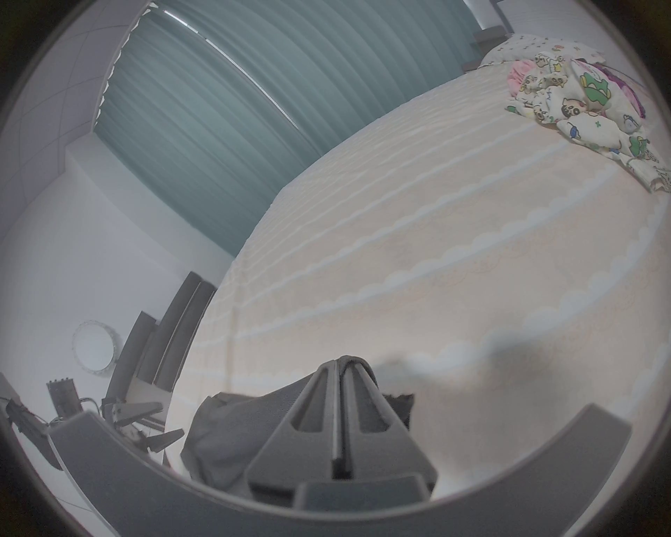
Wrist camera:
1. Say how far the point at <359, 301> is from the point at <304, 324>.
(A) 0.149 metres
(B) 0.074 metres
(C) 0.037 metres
B
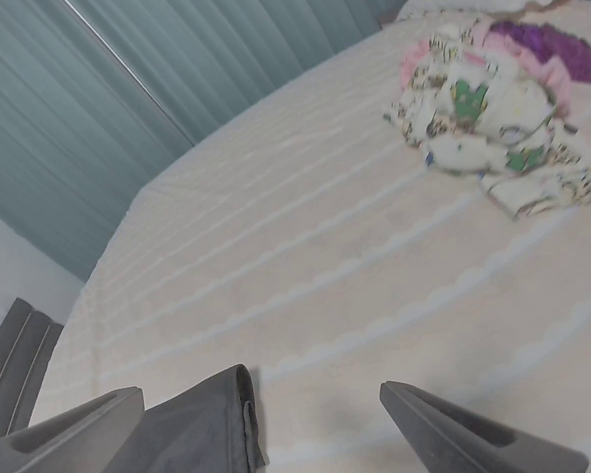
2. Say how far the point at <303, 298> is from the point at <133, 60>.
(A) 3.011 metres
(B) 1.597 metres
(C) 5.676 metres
B
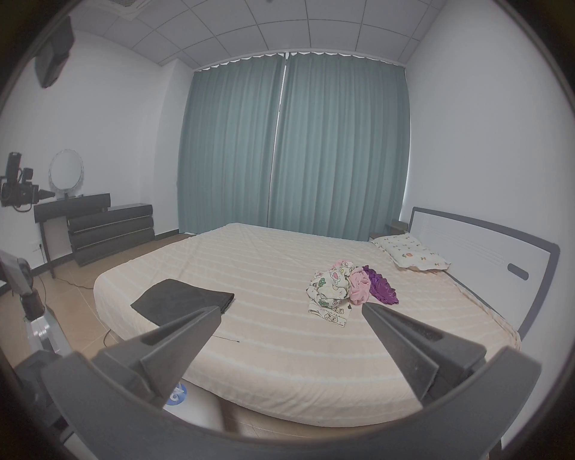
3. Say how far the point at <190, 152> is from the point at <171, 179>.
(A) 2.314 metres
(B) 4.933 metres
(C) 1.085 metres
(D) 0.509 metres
D
